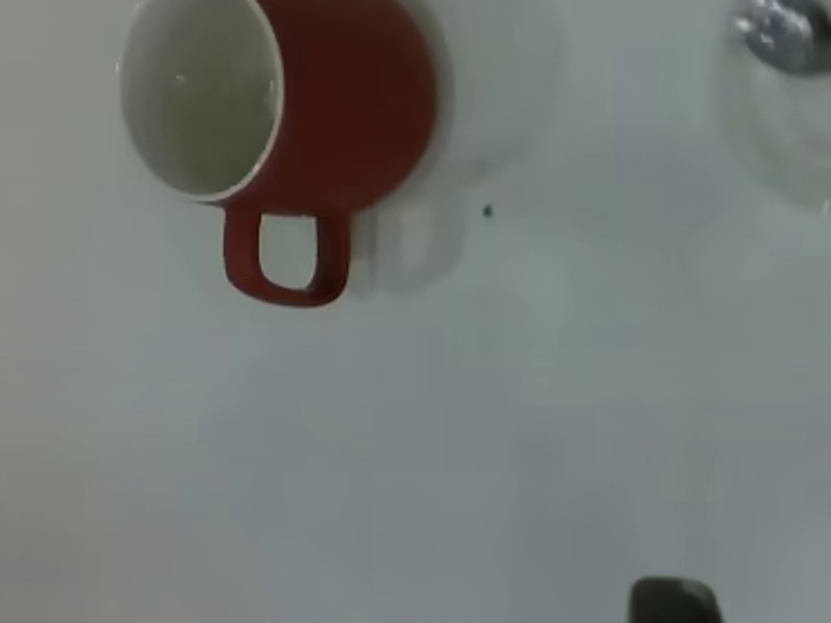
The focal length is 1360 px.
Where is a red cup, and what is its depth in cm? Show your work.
Location: (316, 56)
Endpoints: (130, 33), (394, 188)
Apparent span = sqrt((394 - 130)^2 + (188 - 33)^2) = 306 px
Physical span ≈ 10.7 cm
Depth = focal length * physical span / apparent span = 1360 * 10.7 / 306 = 47.6 cm
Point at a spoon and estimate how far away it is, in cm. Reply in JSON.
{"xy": [787, 25], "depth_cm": 43.6}
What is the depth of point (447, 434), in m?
0.525
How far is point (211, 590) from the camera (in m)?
0.605
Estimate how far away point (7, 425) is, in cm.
66.9
